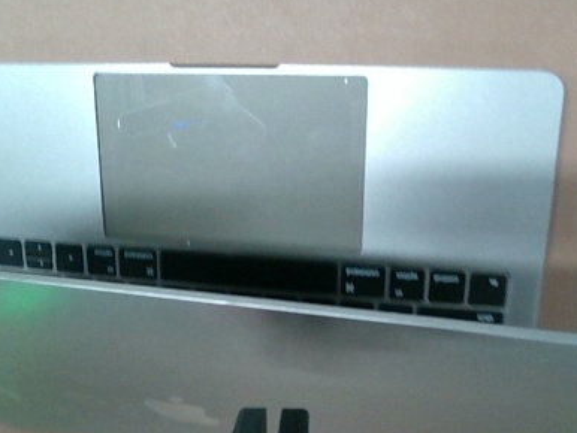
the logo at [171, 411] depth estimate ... 11 inches
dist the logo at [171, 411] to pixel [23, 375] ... 3 inches
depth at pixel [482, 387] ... 7 inches
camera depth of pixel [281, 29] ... 11 inches
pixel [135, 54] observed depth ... 11 inches
